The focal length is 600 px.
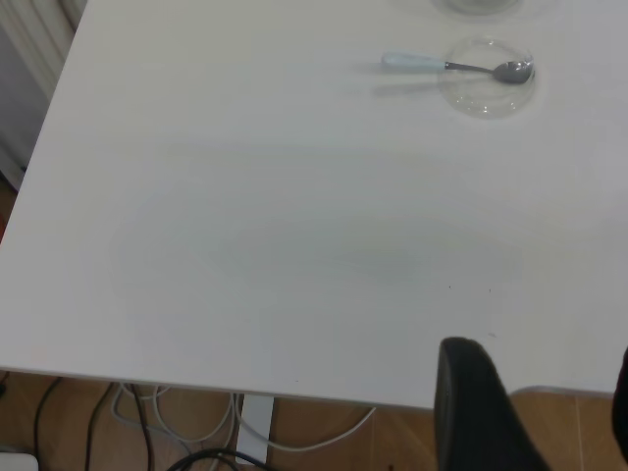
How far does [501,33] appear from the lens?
0.58 m

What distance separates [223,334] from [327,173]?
167mm

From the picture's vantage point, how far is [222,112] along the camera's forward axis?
563 mm

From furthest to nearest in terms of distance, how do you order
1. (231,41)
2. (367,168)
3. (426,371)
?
(231,41) → (367,168) → (426,371)

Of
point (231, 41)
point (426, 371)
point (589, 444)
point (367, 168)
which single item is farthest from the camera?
point (589, 444)

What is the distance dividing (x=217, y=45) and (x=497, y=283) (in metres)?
0.35

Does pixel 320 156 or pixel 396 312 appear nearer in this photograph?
pixel 396 312

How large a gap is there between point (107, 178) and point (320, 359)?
0.25 m

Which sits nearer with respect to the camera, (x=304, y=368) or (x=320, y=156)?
(x=304, y=368)

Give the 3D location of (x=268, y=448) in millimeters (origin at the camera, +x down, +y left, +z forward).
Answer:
(377, 95, 1100)

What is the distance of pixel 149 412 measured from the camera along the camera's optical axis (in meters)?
1.16

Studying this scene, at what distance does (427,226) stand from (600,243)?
138 mm

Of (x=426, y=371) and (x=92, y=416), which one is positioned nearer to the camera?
(x=426, y=371)

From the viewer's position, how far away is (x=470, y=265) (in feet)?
1.60

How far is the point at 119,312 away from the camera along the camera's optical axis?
1.589 ft

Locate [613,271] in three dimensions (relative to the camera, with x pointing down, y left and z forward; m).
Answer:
(0.023, -0.232, 0.481)

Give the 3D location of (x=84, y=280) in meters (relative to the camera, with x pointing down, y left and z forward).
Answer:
(0.031, 0.194, 0.498)

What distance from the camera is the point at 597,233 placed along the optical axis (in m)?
0.49

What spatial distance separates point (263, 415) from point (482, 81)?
2.542 ft

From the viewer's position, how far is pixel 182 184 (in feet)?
1.75

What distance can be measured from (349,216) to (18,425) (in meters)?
0.97

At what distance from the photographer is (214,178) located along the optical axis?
534mm

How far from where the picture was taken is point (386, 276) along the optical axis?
0.49 metres
